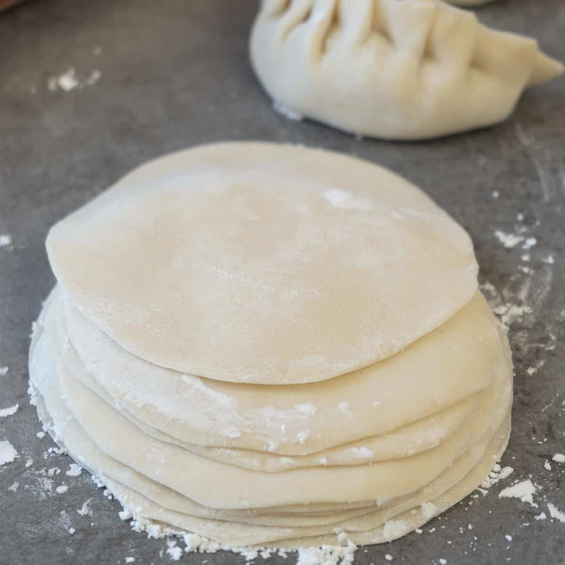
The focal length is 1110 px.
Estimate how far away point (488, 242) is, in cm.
27.1
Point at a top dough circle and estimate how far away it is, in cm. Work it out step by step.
Location: (263, 264)
Edge pixels: (50, 257), (477, 268)
Size in pixels = √((477 − 50)² + (268 − 257)²) = 427 px
True size ≈ 8.8 cm
Distance from the camera = focal length × true size / size in pixels = 1110 × 8.8 / 427 = 22.9 cm
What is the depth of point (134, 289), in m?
0.223
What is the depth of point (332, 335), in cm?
21.6
